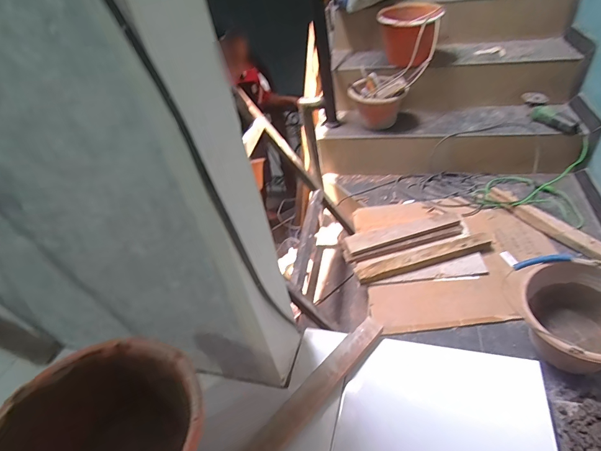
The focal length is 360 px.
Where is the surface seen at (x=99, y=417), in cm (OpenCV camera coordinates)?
(-33.0, 32.0, 63.0)

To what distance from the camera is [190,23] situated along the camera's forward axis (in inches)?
14.63

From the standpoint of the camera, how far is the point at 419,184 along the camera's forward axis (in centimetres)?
158.8

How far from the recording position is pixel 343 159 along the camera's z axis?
1.703m

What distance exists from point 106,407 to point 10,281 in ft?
1.140

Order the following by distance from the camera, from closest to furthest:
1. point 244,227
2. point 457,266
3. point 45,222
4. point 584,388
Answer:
point 244,227
point 45,222
point 584,388
point 457,266

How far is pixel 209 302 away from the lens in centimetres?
61.7

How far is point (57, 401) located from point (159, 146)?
17.88 inches

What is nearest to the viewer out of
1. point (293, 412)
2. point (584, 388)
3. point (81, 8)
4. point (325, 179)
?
point (81, 8)

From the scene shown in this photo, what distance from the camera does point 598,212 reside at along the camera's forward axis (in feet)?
4.171

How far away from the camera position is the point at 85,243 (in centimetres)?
59.8

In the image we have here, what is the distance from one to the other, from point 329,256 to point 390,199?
0.379 meters

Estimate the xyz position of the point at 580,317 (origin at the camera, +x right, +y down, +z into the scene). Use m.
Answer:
(0.805, 0.265, 0.948)

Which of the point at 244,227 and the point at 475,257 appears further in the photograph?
the point at 475,257

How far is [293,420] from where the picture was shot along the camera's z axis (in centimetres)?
70.4

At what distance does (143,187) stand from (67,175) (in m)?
0.111

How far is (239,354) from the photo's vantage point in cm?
73.2

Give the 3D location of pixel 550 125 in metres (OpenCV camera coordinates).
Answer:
(1.063, -0.426, 1.412)

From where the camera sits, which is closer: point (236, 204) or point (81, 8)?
point (81, 8)

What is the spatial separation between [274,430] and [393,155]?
127.5 centimetres

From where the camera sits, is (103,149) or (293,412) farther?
(293,412)

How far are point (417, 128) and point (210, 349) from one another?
4.330 feet

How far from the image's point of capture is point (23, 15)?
34.8 centimetres
